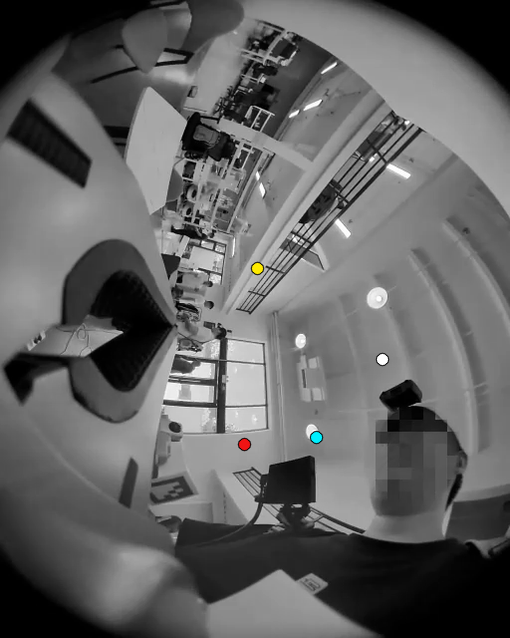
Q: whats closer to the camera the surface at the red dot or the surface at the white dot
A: the surface at the white dot
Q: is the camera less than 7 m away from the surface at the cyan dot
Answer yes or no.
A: yes
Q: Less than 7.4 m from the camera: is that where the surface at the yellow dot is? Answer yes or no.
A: yes
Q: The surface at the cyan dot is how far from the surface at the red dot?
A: 2.31 m
